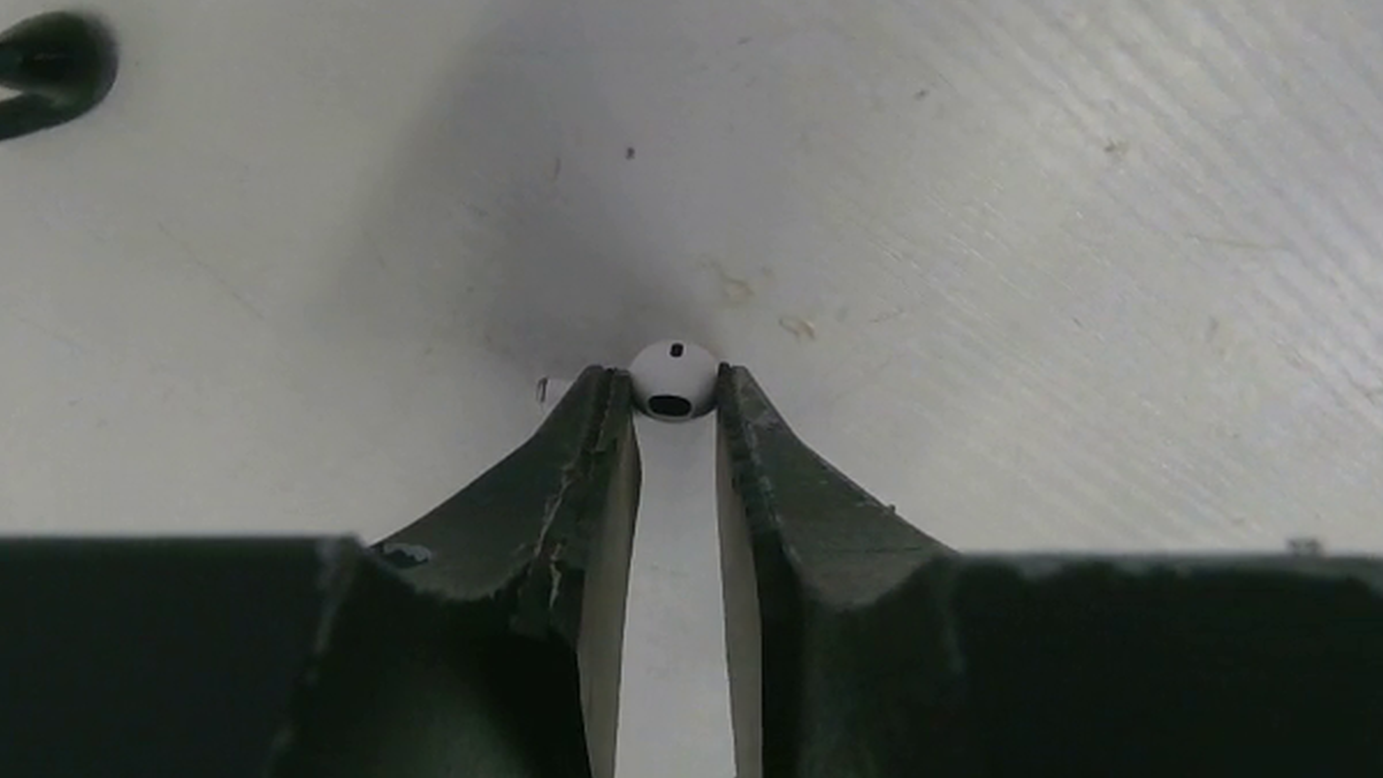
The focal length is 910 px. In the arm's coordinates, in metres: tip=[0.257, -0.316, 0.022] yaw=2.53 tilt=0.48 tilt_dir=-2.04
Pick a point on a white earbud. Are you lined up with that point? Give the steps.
White earbud: pixel (675, 371)
Where the gripper would land: (673, 383)
Error right in the image ≈ 0.000 m
Error up in the image ≈ 0.002 m
Image right, in the arm's axes = (cos(yaw), sin(yaw)) = (cos(2.53), sin(2.53)) = (-0.819, 0.574)
Image up, in the arm's axes = (-sin(yaw), cos(yaw)) = (-0.574, -0.819)
Move = error right × image right + error up × image up = 0.000 × (-0.819, 0.574) + 0.002 × (-0.574, -0.819) = (-0.001, -0.002) m
Goal = tip + move = (0.257, -0.316) + (-0.001, -0.002) = (0.256, -0.318) m
Distance to move = √((-0.001)² + (-0.002)²) = 0.002 m
Lined up (within 0.02 m)? 0.002 < 0.02, so yes
